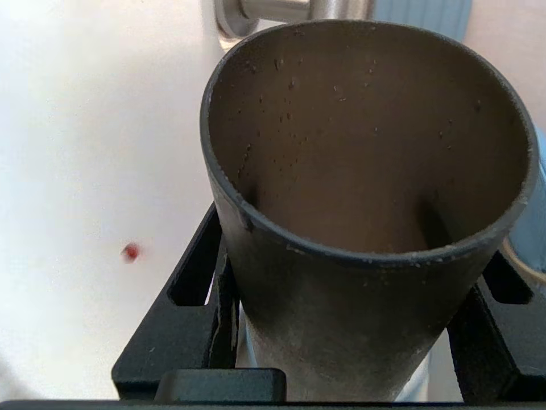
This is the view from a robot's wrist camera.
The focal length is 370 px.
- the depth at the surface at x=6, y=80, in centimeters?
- Approximately 14.7 centimeters
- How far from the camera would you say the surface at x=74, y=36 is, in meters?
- Approximately 0.142 meters
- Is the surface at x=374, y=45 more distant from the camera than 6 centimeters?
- Yes
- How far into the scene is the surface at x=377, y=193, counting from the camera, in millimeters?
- Approximately 144 millimeters
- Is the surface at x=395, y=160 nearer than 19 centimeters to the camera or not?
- Yes
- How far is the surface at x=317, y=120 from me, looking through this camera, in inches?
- Approximately 5.1 inches
